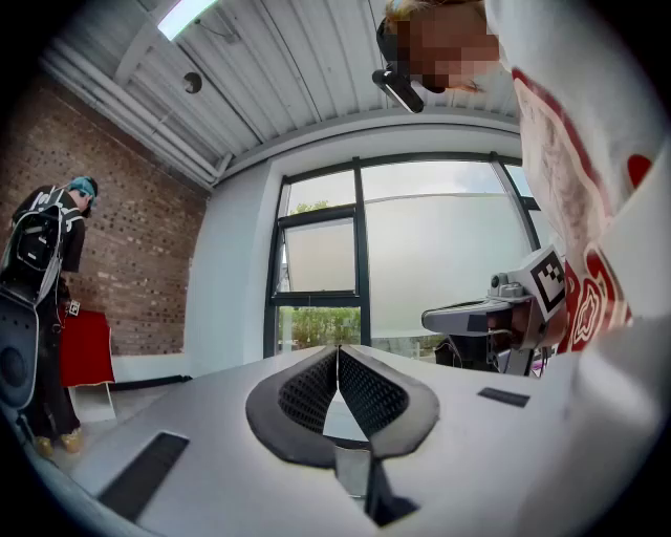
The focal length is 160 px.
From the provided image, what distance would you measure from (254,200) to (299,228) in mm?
581

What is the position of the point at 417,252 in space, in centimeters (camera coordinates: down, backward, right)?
(-14.4, -128.8, 69.3)

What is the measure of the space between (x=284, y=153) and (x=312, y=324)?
1.93 m

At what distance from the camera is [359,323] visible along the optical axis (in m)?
1.32

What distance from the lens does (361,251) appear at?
1368 mm

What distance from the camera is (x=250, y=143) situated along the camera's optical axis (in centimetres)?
158.6

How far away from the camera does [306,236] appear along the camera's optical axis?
63.81 inches

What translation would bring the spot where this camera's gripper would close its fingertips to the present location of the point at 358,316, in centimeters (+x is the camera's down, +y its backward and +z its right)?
(35.4, -121.8, 16.8)

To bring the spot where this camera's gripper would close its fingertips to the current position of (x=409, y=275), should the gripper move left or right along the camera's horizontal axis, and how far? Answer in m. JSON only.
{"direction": "right", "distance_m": 0.595}

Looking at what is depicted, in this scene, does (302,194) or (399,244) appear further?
(302,194)

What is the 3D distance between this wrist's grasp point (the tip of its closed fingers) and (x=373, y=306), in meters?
1.24

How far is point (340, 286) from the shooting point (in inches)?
55.55

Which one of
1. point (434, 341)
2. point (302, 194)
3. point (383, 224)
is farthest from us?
point (302, 194)

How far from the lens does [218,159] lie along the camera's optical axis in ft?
5.53

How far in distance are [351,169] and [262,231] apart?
120.3cm

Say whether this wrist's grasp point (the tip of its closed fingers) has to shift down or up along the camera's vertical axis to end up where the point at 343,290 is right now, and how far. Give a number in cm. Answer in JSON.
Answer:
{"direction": "down", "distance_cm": 13.4}

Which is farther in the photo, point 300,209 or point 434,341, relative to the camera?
point 300,209

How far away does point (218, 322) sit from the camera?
1.29 meters

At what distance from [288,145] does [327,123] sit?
0.50 meters

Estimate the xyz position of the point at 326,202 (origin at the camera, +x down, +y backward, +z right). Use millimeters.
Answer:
(-712, -1639, -118)

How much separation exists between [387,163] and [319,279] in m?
1.47

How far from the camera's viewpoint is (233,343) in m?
1.19

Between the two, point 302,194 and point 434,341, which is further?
point 302,194

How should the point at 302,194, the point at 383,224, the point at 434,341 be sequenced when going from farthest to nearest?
the point at 302,194
the point at 383,224
the point at 434,341

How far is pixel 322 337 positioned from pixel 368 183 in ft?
5.29

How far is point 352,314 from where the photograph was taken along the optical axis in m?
1.34

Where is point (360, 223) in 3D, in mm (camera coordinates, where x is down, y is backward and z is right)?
(-414, -1425, 208)
